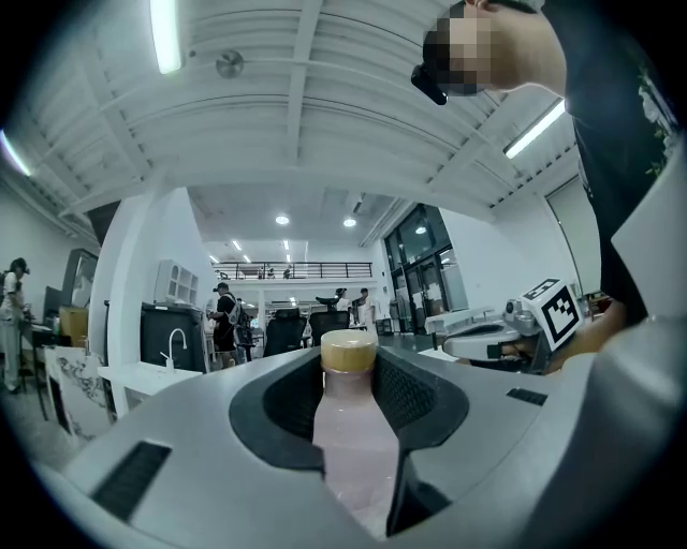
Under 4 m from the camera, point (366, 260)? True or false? False
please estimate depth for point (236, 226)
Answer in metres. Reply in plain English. That's 6.36 m.
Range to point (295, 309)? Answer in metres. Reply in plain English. It's roughly 2.05 m from the lens.
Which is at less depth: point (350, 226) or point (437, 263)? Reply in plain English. point (437, 263)
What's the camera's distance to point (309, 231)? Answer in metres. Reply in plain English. Approximately 7.28 m.
